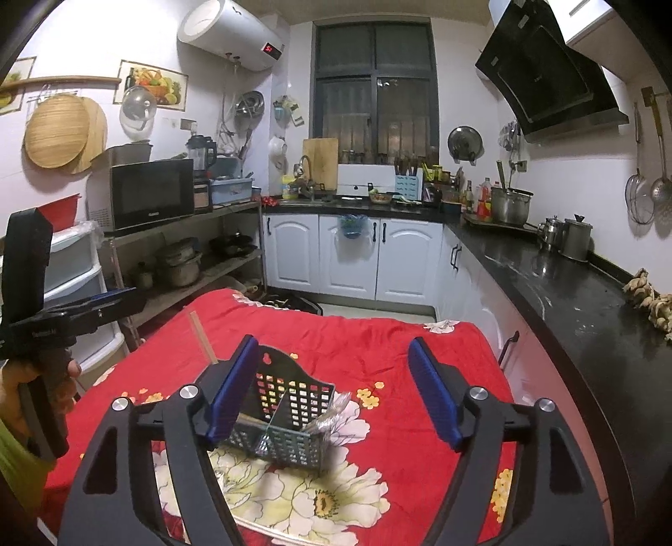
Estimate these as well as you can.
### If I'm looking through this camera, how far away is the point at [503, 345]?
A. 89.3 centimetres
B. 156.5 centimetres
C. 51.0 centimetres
C

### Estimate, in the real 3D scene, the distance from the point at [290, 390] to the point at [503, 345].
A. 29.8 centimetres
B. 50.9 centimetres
B

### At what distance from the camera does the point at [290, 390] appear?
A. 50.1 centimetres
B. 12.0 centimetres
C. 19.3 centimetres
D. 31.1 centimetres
D

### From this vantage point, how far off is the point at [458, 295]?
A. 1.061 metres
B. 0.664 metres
A

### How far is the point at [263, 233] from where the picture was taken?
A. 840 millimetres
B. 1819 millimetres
B

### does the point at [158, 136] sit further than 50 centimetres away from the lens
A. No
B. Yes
B

